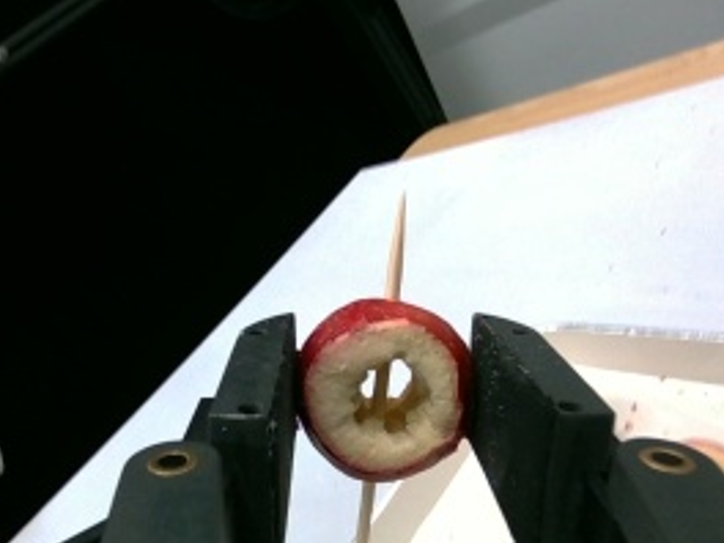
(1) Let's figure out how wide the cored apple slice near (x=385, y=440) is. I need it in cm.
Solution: 2.3 centimetres
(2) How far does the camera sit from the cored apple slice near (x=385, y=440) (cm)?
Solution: 8.3 centimetres
